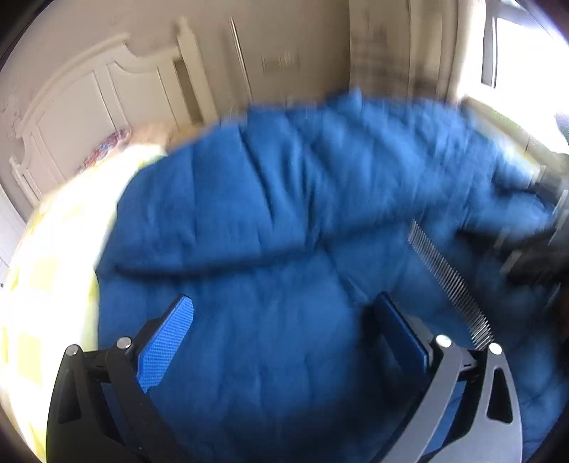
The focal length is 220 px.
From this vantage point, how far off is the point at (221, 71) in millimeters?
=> 792
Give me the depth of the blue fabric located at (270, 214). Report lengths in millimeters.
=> 137
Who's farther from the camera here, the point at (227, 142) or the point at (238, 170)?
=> point at (227, 142)
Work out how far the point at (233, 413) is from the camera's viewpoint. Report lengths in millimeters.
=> 80
